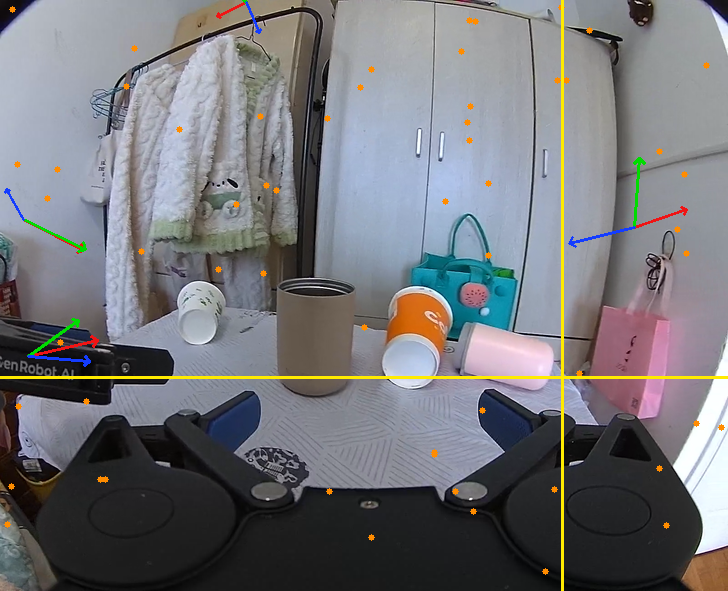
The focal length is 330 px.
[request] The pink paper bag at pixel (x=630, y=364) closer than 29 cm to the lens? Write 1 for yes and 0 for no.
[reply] 0
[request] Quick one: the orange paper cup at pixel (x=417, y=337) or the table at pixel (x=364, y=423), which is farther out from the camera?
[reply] orange paper cup
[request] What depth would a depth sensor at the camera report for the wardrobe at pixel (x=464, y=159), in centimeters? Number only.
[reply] 96.9
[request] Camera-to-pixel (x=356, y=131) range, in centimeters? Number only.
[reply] 98.2
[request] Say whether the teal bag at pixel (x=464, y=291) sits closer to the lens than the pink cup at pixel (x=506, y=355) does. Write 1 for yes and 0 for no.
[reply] 0
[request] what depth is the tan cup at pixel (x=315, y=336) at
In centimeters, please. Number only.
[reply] 29.9
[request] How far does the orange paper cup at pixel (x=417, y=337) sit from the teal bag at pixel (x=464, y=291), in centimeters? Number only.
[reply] 57.7
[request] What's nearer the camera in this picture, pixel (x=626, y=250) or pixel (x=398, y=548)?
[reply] pixel (x=398, y=548)
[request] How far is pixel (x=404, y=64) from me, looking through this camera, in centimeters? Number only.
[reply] 89.0
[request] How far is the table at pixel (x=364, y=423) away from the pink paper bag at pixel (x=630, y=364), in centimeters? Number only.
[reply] 83.4
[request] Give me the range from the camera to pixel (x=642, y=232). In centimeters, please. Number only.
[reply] 80.3
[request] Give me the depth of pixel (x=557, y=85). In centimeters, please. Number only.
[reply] 83.5
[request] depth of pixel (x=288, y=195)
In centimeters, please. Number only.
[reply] 101.6
